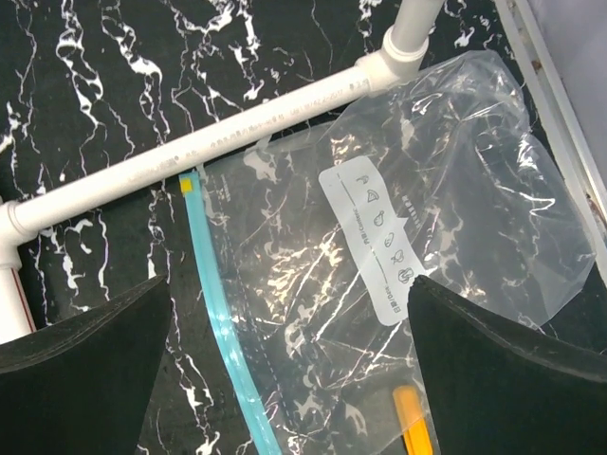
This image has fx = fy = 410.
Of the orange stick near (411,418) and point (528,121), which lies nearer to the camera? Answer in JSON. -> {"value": "orange stick near (411,418)"}
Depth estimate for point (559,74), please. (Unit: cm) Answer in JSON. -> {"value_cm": 38.9}
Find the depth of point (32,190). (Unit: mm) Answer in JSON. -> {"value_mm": 349}
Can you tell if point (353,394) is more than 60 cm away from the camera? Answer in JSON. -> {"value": false}
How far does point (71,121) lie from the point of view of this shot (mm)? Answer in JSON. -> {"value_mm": 360}
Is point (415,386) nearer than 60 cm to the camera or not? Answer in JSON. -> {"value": true}
